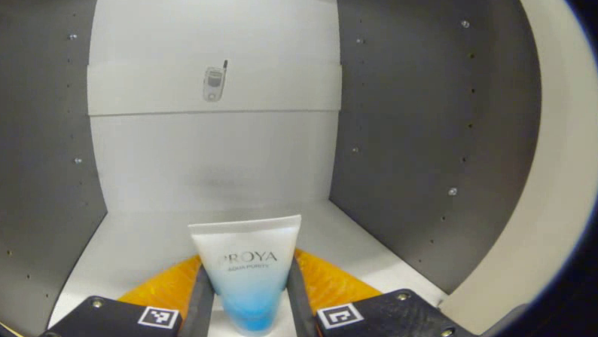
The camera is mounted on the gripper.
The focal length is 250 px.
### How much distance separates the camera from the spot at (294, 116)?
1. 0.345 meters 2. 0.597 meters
1.

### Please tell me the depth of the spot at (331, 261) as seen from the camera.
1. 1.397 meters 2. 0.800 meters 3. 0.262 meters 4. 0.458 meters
3.

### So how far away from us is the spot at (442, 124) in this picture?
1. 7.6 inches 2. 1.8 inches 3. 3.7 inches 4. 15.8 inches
1.

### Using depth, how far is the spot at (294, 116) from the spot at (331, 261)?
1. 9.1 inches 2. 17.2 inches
1.

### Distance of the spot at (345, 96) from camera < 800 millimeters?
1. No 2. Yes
2.

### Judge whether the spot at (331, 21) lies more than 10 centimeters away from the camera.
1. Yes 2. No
1.

